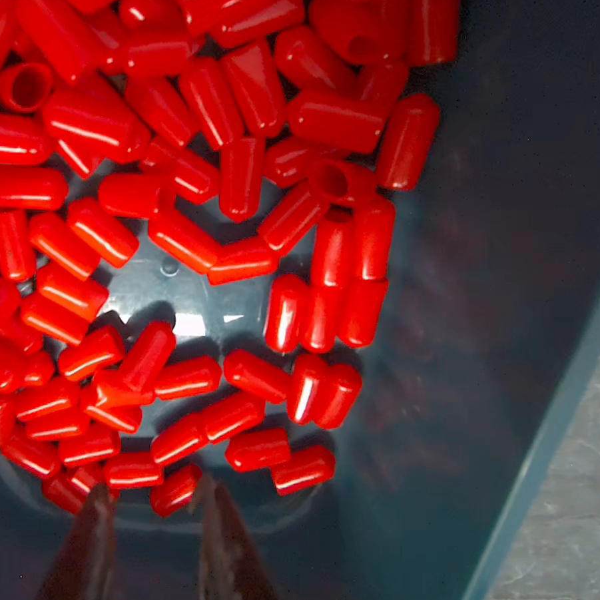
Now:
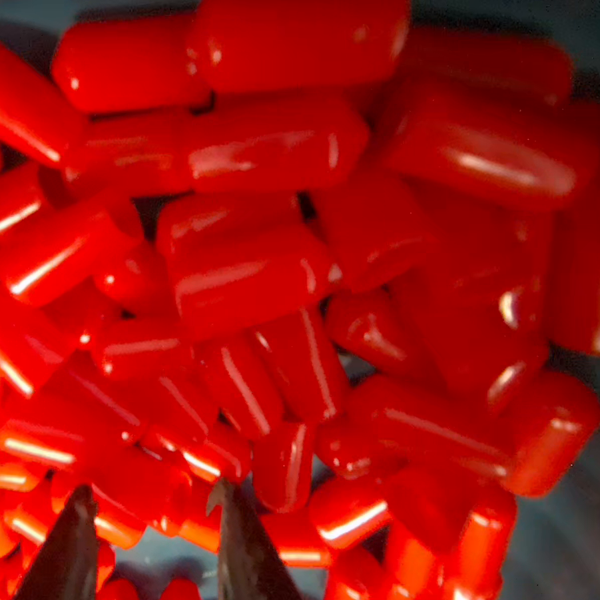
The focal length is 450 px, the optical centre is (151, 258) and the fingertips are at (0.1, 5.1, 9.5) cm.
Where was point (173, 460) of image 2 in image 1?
[165, 172]
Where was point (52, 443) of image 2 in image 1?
[84, 133]
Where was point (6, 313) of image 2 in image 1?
[62, 12]
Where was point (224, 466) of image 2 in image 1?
[200, 184]
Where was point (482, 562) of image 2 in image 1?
[373, 255]
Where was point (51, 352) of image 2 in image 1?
[89, 54]
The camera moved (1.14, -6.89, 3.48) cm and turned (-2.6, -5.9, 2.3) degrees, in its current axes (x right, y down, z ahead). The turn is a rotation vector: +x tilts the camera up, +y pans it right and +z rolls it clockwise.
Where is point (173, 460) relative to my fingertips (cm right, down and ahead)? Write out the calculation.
Match in image 1: (165, 172)
Lens distortion: small
With the camera's turn undone = (165, 172) rotated by (2.6, 5.9, -2.3) degrees = (208, 148)
Parallax in y = 148 - 460 = -312 px
Pixels from centre = 148 - 258 = -110 px
Depth = (focal length · move down - pixels from centre · move ahead) / parallax = (450 · (-6.89) - (-110) · 3.48) / (-312) = (-3100.5 - (-382.8)) / (-312) = -2717.7 / (-312) = 8.7 cm
Right of the camera ≈ 0.4 cm
Down from the camera ≈ 3.7 cm
Offset = (right, down, depth) - fingertips = (0.4, 3.7, 8.7) - (0.1, 5.1, 9.5) = (0.3, -1.4, -0.8) cm
Between the fingers? maybe
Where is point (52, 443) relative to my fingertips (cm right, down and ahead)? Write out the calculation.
Match in image 1: (84, 133)
Lens distortion: small
With the camera's turn undone = (84, 133) rotated by (2.6, 5.9, -2.3) degrees = (125, 114)
Parallax in y = 114 - 443 = -329 px
Pixels from centre = 114 - 258 = -144 px
Depth = (focal length · move down - pixels from centre · move ahead) / parallax = (450 · (-6.89) - (-144) · 3.48) / (-329) = (-3100.5 - (-501.12)) / (-329) = -2599.38 / (-329) = 7.9 cm
Right of the camera ≈ -1.7 cm
Down from the camera ≈ 3.0 cm
Offset = (right, down, depth) - fingertips = (-1.7, 3.0, 7.9) - (0.1, 5.1, 9.5) = (-1.8, -2.1, -1.6) cm
Between the fingers? no
